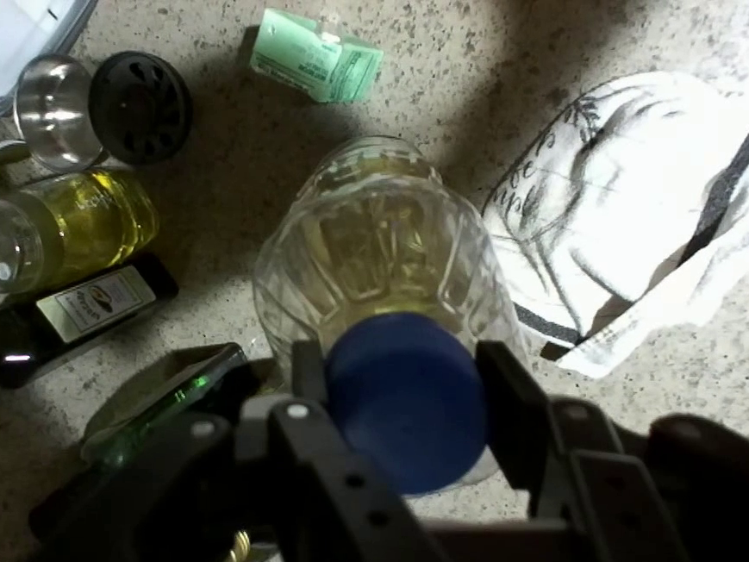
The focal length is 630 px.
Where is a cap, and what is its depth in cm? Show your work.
Location: (405, 415)
Edges: (346, 334), (476, 464)
Apparent size = √((476 - 346)² + (464 - 334)²) = 184 px
Actual size ≈ 4.5 cm
Distance from the camera = focal length · actual size / apparent size = 630 · 4.5 / 184 = 15.4 cm
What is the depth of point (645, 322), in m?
0.431
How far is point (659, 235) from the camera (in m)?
0.427
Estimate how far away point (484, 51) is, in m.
0.484
